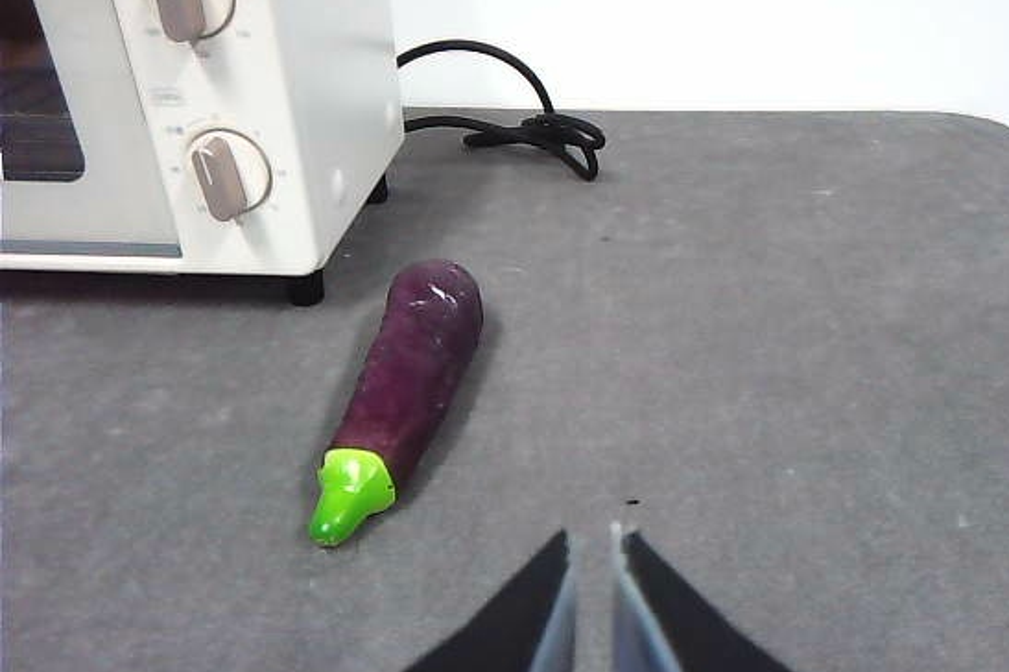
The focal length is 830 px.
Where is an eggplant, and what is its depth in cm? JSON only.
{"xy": [428, 336], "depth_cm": 34.0}
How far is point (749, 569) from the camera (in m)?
0.285
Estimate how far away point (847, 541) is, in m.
0.298
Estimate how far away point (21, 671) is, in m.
0.242
